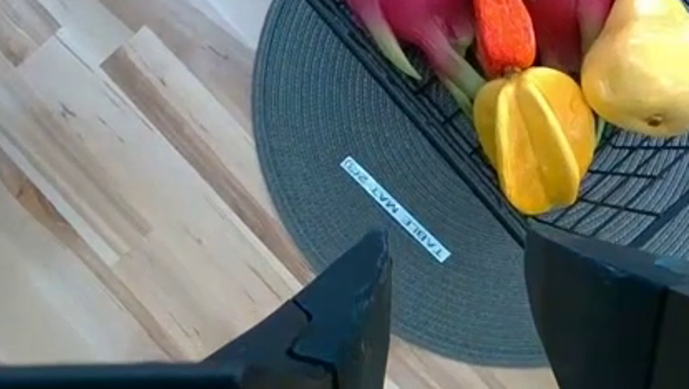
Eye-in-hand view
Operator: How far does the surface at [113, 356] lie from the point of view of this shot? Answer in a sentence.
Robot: Along the camera's viewing axis, the surface at [113, 356] is 16 inches out.
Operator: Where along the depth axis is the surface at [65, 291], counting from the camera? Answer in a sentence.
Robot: The camera is separated from the surface at [65, 291] by 16 inches.
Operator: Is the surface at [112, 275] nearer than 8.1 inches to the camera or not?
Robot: No.
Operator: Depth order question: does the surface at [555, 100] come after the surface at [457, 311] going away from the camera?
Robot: No.
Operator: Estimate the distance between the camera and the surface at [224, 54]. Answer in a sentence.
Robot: The surface at [224, 54] sits 16 inches from the camera.
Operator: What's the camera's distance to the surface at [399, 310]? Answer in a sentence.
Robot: The distance from the camera to the surface at [399, 310] is 15 inches.
